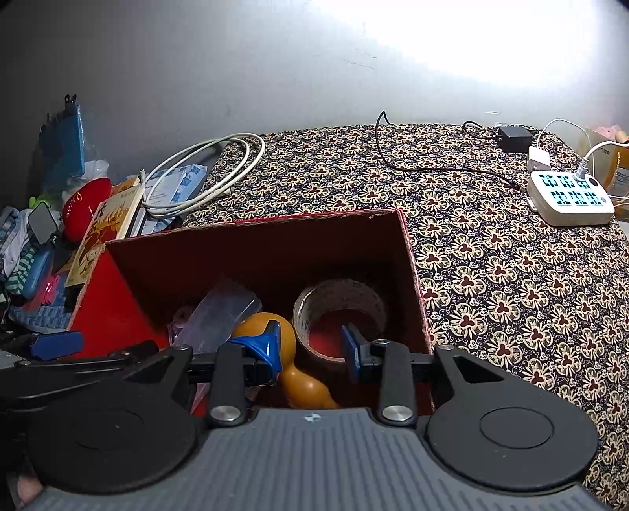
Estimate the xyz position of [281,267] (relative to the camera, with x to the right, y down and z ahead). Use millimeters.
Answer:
(-29, 10, 263)

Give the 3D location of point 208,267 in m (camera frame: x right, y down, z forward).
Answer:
(-0.101, 0.011, 0.267)

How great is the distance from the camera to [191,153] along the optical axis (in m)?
0.61

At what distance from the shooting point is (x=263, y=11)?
0.38m

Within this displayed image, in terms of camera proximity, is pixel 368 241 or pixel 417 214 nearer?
pixel 368 241

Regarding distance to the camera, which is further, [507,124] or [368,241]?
[507,124]

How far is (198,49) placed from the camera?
0.43 metres

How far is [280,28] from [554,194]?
0.52 metres

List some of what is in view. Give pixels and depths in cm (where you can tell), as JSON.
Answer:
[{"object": "white power strip", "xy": [570, 197]}, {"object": "big brown packing-tape roll", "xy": [338, 291], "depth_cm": 27.1}, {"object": "counter", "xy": [511, 275], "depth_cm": 28.9}]

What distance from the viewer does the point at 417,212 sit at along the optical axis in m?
0.37

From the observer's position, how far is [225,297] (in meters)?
0.27

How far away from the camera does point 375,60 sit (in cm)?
43.7

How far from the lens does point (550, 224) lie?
31.6cm

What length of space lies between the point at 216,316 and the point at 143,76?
56.2 cm

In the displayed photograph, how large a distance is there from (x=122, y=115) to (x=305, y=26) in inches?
18.30

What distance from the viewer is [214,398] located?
0.06 metres

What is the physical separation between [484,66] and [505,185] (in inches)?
9.77

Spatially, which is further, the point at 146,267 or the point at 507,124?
the point at 507,124
